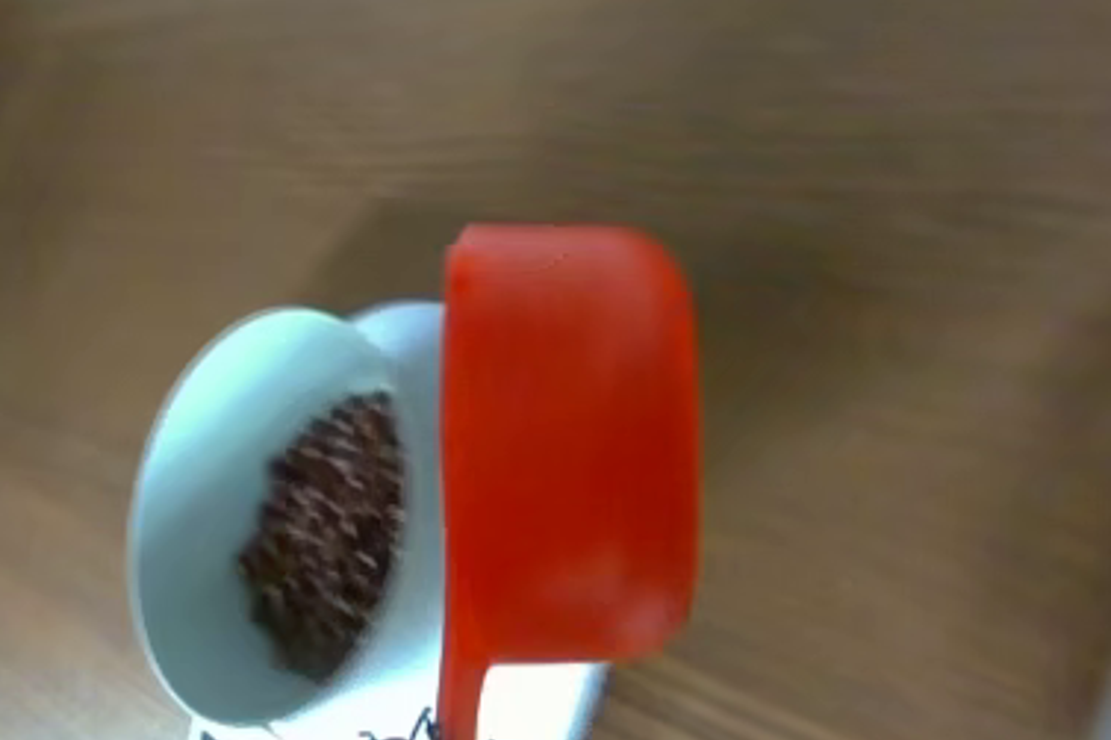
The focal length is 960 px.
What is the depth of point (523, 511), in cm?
9.8
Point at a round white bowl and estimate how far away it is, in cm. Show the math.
Position in the image: (293, 358)
Opposite edges: (273, 310), (292, 714)
Size in the image = √((292 − 273)² + (714 − 310)²) = 404 px
Physical size ≈ 11.9 cm
Depth = focal length × physical size ÷ size in the image = 960 × 11.9 ÷ 404 = 28.3 cm
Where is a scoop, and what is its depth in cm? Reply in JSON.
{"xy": [614, 417], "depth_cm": 10.0}
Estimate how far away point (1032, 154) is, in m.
0.244
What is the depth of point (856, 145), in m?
0.273
